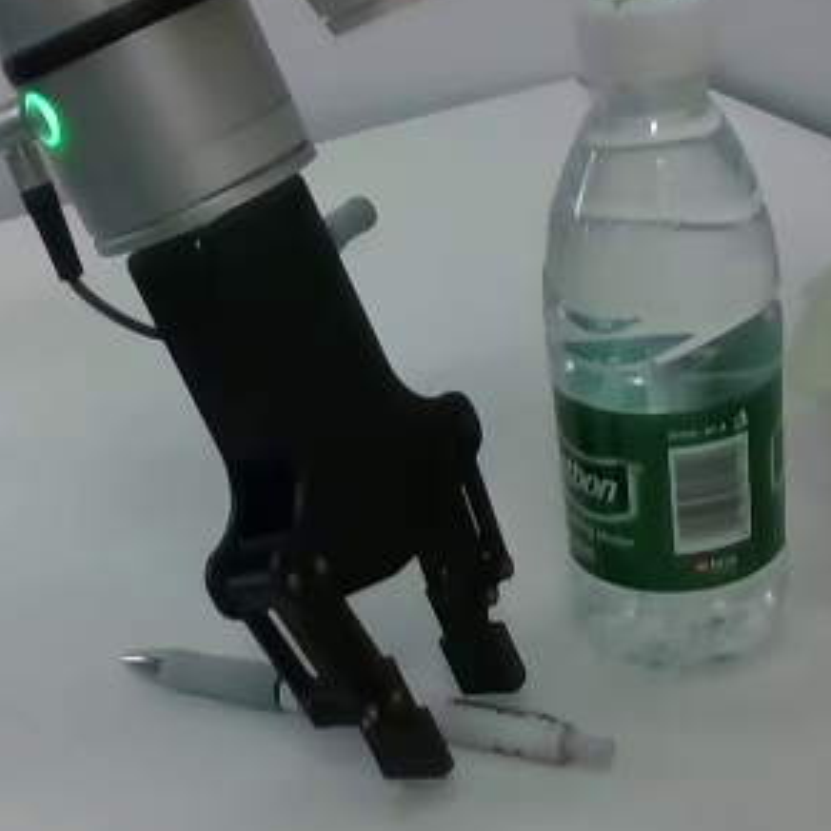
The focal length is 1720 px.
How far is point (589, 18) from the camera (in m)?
0.397
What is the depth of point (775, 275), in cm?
42.8
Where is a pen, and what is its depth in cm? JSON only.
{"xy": [509, 729], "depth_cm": 46.0}
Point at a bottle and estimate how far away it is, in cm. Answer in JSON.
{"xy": [666, 344], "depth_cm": 42.0}
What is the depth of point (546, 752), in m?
0.452
